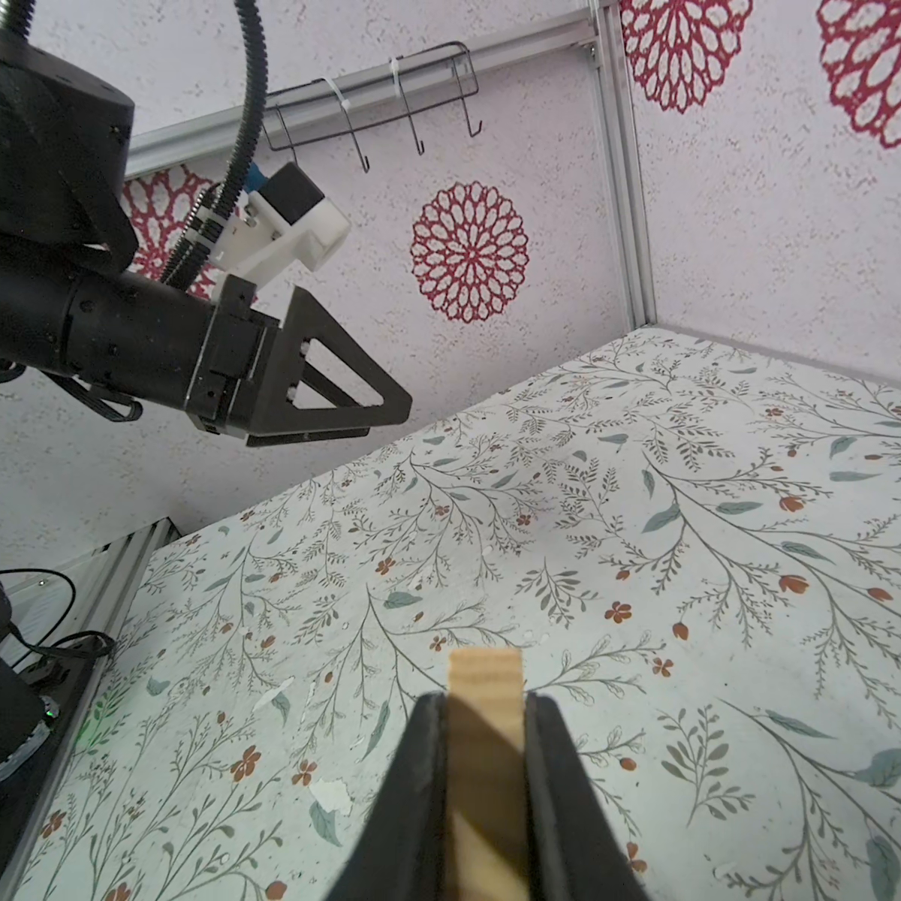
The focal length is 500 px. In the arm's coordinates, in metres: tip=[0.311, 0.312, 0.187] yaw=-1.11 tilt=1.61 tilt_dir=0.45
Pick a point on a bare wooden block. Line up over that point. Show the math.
Bare wooden block: pixel (486, 855)
Where the gripper would land: (482, 725)
Gap right in the image ≈ 0.001 m
Gap up in the image ≈ -0.022 m
Image right, in the arm's axes = (cos(yaw), sin(yaw)) = (cos(-1.11), sin(-1.11)) = (0.445, -0.896)
Image up, in the arm's axes = (-sin(yaw), cos(yaw)) = (0.896, 0.445)
Move = gap right × image right + gap up × image up = 0.001 × (0.445, -0.896) + (-0.022) × (0.896, 0.445) = (-0.019, -0.011) m
New position = tip + move = (0.311, 0.312) + (-0.019, -0.011) = (0.292, 0.301) m
Length of the move = √((-0.019)² + (-0.011)²) = 0.022 m
Already lined up (within 0.02 m)? 0.022 ≥ 0.02, so no
